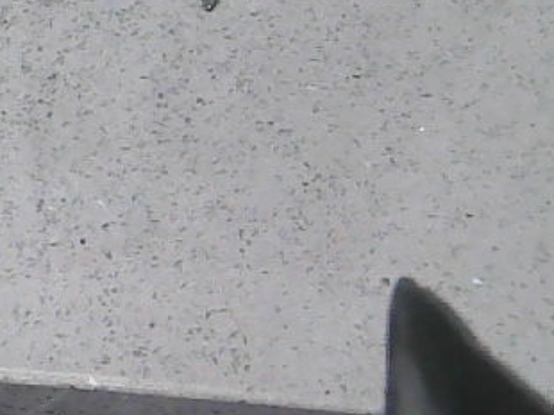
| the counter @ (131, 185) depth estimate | 31 centimetres |
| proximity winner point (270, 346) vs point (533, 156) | point (270, 346) |
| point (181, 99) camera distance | 33 centimetres |
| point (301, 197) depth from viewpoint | 32 centimetres |
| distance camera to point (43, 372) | 27 centimetres |
